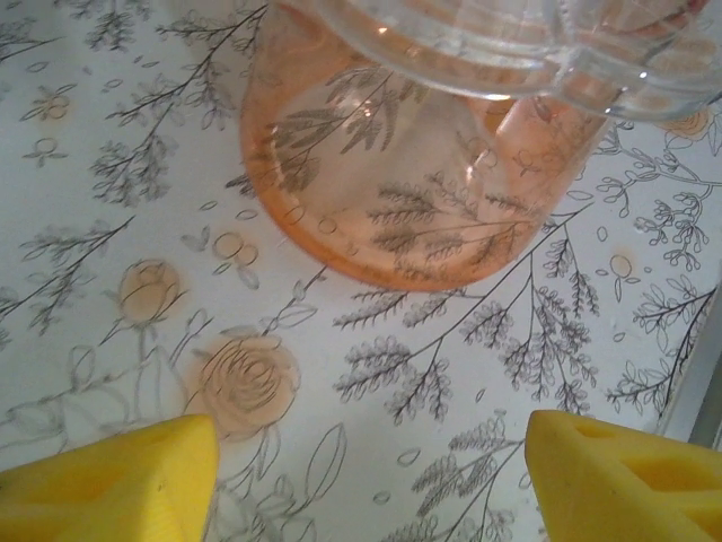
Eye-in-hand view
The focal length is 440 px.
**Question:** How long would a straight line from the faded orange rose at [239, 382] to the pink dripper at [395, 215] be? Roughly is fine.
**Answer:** 7 centimeters or so.

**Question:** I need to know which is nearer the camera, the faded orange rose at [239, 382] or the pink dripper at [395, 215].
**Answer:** The faded orange rose is closer to the camera.

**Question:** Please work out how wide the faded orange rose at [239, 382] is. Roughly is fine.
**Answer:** Probably around 3 centimeters.

